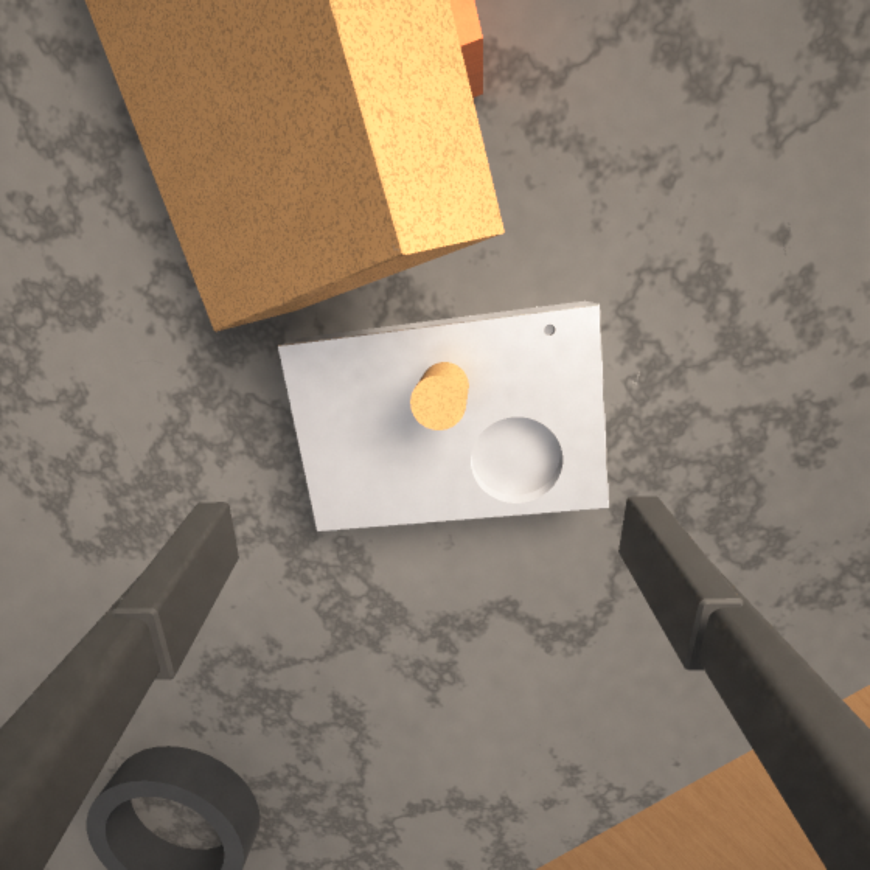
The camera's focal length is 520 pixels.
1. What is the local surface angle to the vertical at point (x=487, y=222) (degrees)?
40
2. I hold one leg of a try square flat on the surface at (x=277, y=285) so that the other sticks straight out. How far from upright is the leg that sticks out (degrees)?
40
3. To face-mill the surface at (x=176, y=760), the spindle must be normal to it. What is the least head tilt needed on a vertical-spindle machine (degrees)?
90
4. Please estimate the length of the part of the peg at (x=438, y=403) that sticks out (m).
0.03
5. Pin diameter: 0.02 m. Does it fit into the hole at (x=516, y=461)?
Yes.
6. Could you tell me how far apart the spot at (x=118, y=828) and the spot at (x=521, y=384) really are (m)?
0.38
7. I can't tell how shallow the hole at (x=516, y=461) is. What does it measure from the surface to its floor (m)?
0.01
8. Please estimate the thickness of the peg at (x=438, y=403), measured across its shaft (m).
0.02
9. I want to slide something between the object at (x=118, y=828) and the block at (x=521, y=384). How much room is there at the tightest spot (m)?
0.20
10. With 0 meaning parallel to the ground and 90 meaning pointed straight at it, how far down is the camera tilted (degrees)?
73
